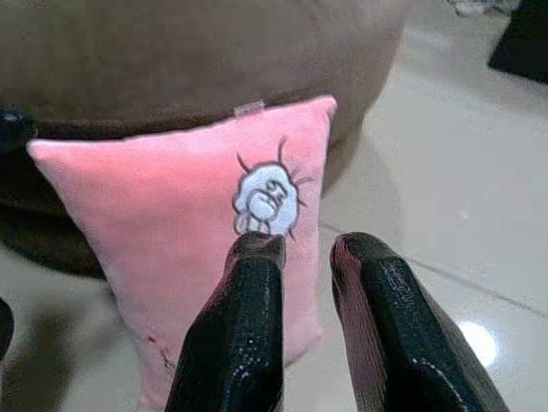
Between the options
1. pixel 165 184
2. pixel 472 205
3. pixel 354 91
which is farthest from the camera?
pixel 472 205

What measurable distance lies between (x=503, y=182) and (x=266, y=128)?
27.62 inches

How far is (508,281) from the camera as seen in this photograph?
720 millimetres

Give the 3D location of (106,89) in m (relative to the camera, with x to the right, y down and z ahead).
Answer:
(-0.159, -0.111, 0.383)

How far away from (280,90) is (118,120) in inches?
6.91

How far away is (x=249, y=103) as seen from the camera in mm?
434

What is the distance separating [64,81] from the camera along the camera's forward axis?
0.377 m

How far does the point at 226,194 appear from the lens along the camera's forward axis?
36.8 centimetres

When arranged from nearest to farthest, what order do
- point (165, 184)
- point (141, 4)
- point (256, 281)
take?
point (256, 281)
point (165, 184)
point (141, 4)

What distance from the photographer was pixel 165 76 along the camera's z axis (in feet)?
1.298

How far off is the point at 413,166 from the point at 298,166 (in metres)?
0.558

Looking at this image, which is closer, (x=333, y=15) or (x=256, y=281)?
(x=256, y=281)

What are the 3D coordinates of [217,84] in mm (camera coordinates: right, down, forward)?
(-58, -124, 414)

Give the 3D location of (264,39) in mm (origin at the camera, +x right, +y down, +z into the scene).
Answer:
(-11, -180, 438)

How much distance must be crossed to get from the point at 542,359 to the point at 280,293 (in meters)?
0.733

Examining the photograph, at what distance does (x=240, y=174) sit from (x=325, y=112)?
4.50 inches

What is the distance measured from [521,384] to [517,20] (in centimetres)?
90.9

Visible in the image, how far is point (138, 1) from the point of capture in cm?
41.9

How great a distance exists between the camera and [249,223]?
15.23 inches

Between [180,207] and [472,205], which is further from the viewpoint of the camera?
[472,205]

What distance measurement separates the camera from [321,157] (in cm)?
41.9

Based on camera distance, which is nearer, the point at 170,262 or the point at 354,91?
the point at 170,262

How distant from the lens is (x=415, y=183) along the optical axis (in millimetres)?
849
